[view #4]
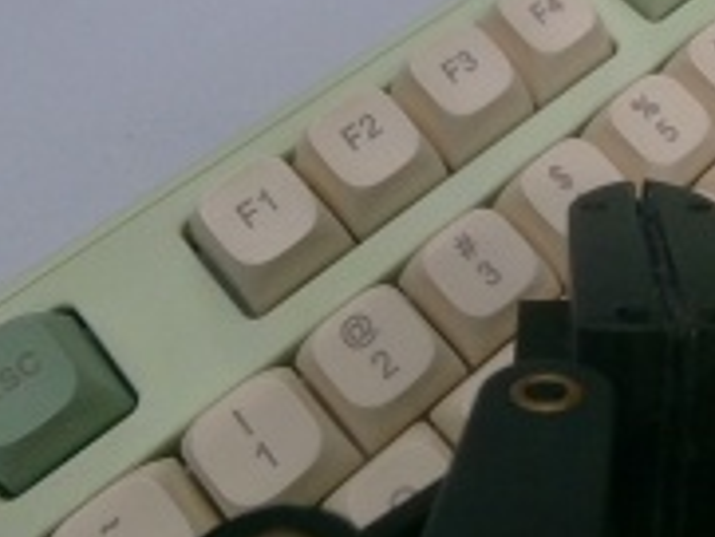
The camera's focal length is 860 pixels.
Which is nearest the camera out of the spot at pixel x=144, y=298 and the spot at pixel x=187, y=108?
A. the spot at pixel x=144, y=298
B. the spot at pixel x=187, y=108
A
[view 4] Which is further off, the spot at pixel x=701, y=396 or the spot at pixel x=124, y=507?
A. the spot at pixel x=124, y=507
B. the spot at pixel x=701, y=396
A
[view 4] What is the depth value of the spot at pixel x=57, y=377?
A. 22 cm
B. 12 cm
B
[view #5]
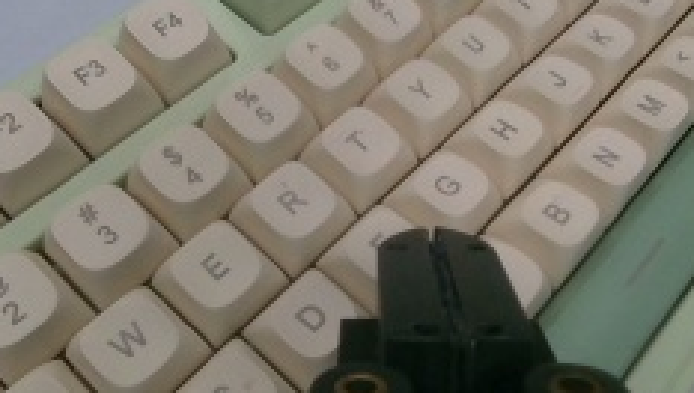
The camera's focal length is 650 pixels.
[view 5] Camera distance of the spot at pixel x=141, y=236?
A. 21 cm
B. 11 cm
B
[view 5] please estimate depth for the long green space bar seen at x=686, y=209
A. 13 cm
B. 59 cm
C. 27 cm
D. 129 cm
A
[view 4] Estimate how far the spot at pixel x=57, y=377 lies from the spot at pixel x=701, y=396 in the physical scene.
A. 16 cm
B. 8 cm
B
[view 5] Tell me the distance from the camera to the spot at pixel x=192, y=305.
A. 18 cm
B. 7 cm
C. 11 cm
C
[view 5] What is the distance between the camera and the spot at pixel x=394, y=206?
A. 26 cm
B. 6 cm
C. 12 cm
C
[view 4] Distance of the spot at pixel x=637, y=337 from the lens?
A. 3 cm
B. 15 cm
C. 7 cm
C
